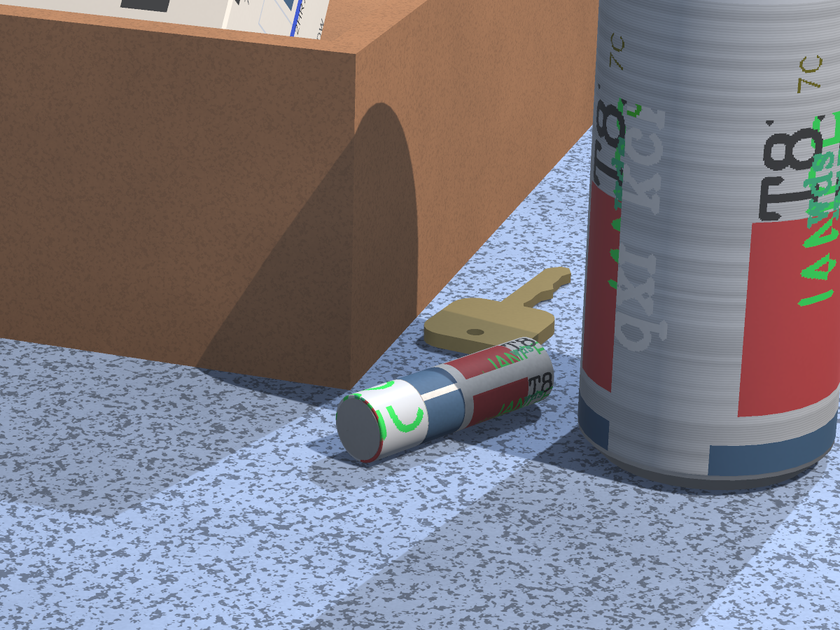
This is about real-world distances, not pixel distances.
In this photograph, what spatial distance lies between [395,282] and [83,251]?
0.070 meters

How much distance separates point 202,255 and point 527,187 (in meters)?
0.147

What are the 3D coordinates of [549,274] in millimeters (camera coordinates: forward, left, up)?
(628, -31, 10)

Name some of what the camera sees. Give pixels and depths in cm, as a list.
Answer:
- battery (444,399): 53.5 cm

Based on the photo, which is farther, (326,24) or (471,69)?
(326,24)

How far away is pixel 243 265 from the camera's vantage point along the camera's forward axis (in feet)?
1.851

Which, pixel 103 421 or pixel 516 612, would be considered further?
pixel 103 421

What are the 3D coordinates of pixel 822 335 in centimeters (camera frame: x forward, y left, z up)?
(51.5, -7.9, -0.4)

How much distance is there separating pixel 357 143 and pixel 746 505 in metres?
0.111

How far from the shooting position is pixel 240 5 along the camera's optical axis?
615 mm

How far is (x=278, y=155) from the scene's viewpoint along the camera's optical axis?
55.3 cm

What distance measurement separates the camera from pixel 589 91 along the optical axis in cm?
74.5

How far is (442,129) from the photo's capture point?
0.607 m

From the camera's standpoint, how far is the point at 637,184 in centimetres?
50.4

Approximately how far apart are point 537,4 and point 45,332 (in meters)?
0.168

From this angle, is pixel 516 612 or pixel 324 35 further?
pixel 324 35

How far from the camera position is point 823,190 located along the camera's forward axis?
0.502 metres

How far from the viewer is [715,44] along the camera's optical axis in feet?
1.597
